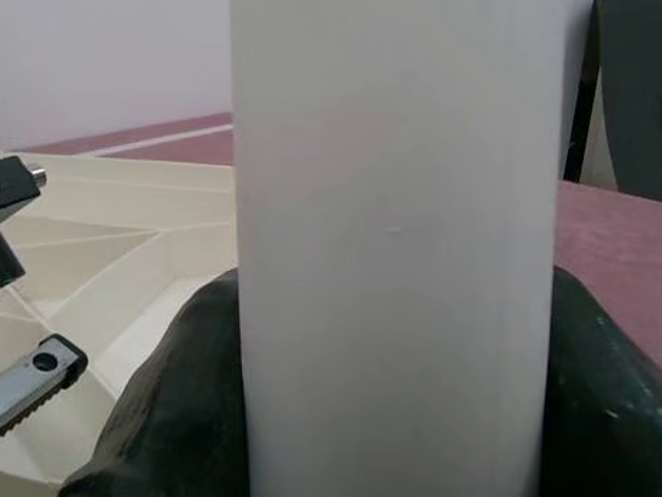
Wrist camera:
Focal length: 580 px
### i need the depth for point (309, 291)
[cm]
5.9

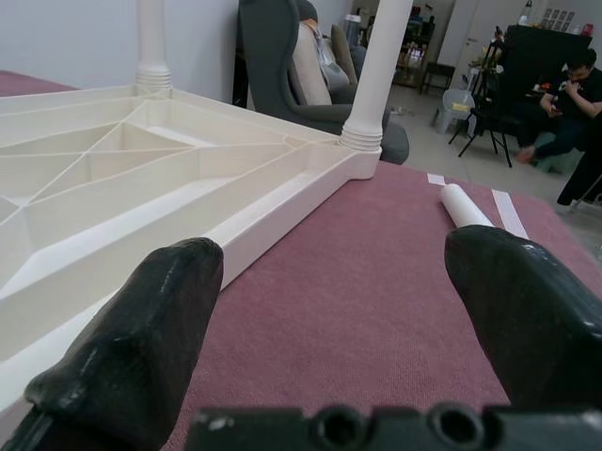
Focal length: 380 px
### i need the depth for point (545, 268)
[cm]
7.1

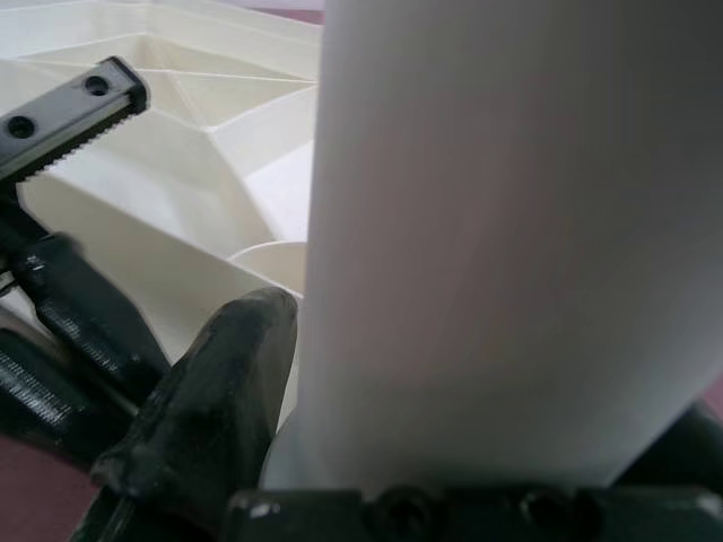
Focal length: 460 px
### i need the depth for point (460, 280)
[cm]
5.3

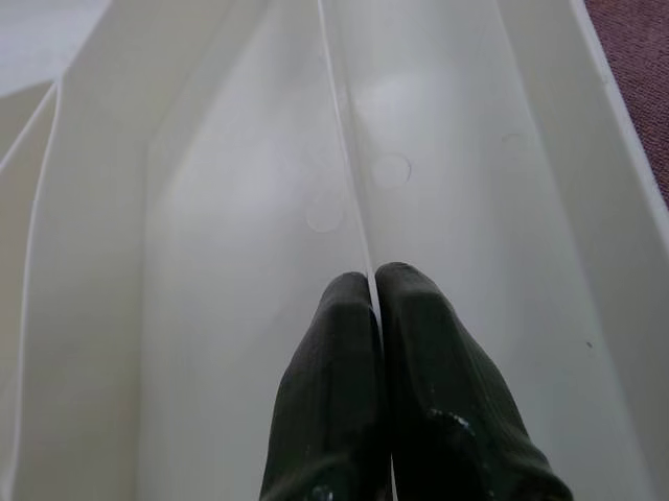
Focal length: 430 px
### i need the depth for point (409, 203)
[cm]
15.0

